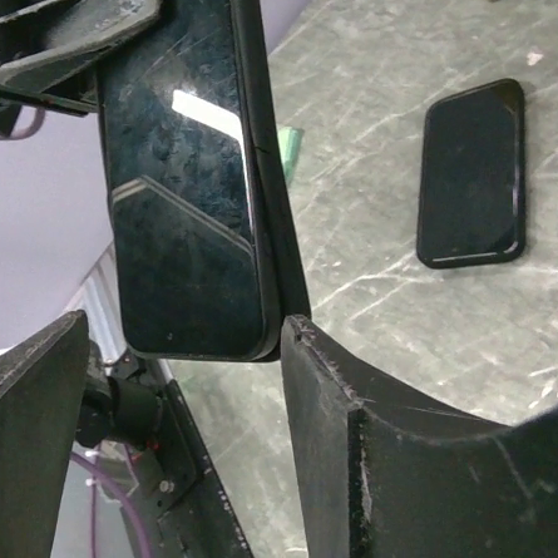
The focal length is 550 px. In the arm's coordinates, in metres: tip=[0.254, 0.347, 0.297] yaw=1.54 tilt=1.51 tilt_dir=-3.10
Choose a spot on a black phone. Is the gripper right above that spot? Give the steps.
Black phone: pixel (213, 289)
Going straight down, the gripper lands at: (236, 345)
Error right in the image: about -0.002 m
Error up in the image: about 0.017 m
Image right, in the arm's axes = (cos(yaw), sin(yaw)) = (cos(1.54), sin(1.54)) = (0.031, 1.000)
Image up, in the arm's axes = (-sin(yaw), cos(yaw)) = (-1.000, 0.031)
Move = error right * image right + error up * image up = -0.002 * (0.031, 1.000) + 0.017 * (-1.000, 0.031) = (-0.017, -0.001) m
New position = tip + move = (0.254, 0.347) + (-0.017, -0.001) = (0.237, 0.346) m
Distance to move = sqrt((-0.017)^2 + (-0.001)^2) = 0.017 m
Lined up (within 0.02 m)? 0.017 < 0.02, so yes
